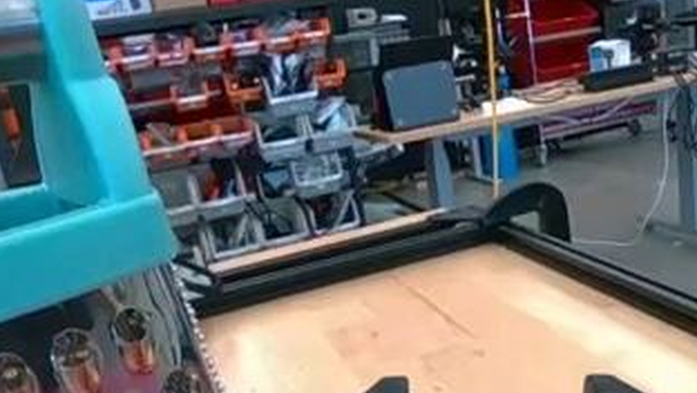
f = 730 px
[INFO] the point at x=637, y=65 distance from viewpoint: 2.6 m
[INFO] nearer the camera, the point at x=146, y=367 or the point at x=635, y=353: The point at x=146, y=367
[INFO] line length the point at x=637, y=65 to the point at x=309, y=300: 2.3 m
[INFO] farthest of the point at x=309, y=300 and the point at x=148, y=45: The point at x=148, y=45
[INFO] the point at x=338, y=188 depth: 2.3 m
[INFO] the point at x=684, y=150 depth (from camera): 2.8 m
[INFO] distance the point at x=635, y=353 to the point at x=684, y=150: 2.7 m
